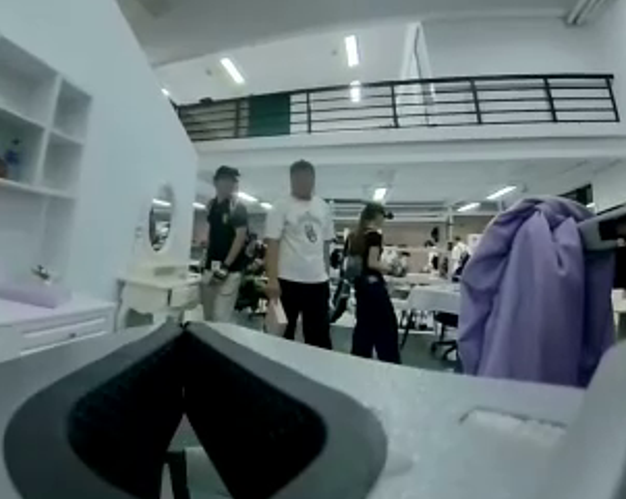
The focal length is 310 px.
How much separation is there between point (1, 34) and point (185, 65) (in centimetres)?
727.8

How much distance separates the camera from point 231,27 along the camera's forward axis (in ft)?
16.799

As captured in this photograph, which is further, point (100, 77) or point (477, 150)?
point (477, 150)

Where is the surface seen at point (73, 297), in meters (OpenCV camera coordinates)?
(-1.103, 0.298, 1.242)

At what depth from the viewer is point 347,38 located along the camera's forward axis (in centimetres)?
615.8

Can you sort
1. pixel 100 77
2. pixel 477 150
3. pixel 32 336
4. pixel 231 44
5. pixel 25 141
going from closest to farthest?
1. pixel 32 336
2. pixel 25 141
3. pixel 100 77
4. pixel 477 150
5. pixel 231 44

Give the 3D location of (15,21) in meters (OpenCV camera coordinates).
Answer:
(-1.485, -1.166, 0.835)

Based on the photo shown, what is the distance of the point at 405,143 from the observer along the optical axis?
467.0 cm

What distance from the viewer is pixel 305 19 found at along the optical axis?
4982 millimetres

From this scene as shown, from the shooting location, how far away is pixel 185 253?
317.6 centimetres

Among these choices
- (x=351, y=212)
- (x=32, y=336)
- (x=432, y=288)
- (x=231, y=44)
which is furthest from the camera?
(x=351, y=212)

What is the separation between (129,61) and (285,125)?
3494 mm

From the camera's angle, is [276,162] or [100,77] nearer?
[100,77]

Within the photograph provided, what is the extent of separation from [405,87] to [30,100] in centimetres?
564.3

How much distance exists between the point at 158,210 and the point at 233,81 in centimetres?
684.7

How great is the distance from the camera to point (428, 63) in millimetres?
5061

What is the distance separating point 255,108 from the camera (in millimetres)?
5267

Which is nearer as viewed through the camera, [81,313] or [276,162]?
[81,313]

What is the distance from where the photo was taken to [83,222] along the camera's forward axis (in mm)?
1647

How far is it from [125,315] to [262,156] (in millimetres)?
3660

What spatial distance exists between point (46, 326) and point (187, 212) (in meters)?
2.400

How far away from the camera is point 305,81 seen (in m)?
8.014

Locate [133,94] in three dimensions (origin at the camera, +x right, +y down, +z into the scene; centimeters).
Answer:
(-137.2, -122.2, 199.2)
